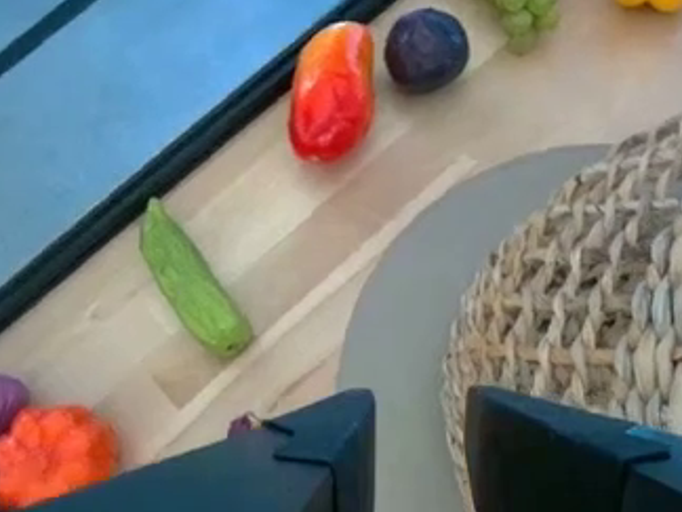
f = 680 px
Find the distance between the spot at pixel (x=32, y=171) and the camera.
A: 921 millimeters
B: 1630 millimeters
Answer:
B
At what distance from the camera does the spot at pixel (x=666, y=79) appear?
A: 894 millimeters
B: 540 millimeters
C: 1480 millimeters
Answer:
B
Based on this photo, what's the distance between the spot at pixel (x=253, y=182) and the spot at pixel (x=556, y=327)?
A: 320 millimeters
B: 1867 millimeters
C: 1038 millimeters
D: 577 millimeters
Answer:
A
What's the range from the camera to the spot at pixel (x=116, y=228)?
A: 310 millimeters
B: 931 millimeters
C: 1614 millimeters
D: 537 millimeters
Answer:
D
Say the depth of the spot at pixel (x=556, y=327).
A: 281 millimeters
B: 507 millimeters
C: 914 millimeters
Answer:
A
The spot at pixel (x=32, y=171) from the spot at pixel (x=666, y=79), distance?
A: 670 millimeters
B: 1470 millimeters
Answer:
B
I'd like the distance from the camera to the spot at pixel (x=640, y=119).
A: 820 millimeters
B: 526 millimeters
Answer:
B
